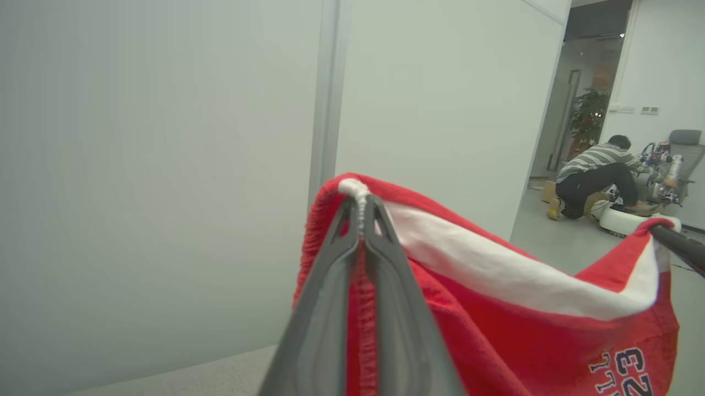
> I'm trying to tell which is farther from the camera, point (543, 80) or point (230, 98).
point (543, 80)
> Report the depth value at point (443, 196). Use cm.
96.9
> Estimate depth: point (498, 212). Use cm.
118.1
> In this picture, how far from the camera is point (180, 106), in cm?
50.5
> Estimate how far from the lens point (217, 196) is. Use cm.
57.8
